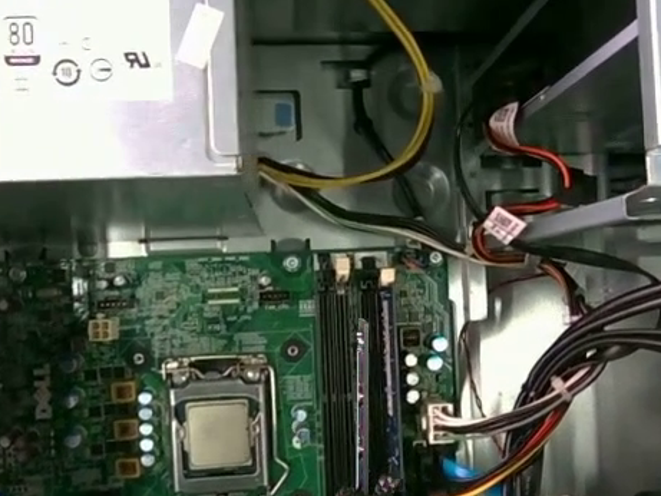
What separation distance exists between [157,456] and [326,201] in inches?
5.90

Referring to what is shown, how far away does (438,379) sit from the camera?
0.28 m

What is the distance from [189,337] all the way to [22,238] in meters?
0.09

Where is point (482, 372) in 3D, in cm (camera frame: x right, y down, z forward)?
(8.2, 6.7, 30.3)

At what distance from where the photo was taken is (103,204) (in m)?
0.18

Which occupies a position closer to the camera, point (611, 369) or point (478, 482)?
point (478, 482)

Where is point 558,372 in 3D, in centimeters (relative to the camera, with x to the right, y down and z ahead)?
(9.8, 5.3, 23.9)

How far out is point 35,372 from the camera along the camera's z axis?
271 millimetres

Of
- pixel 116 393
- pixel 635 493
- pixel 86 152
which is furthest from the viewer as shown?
pixel 635 493

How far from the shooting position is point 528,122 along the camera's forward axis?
0.24 m

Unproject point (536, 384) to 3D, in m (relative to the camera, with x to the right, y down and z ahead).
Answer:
(0.090, 0.060, 0.243)

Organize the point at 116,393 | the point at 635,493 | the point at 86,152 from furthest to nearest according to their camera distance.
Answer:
the point at 635,493 > the point at 116,393 > the point at 86,152

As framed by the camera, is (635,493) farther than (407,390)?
Yes

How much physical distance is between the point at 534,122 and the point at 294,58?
0.13 m

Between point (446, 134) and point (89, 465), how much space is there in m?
0.25

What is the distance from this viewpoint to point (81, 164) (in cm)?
14.1

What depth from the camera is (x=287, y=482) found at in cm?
27.5

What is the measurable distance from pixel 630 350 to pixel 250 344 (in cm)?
17.0

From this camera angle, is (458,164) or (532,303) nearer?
(458,164)

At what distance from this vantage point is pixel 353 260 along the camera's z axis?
282 mm

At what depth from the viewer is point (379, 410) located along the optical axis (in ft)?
0.90

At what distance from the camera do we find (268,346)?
281mm

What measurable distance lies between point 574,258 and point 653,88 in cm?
9.3
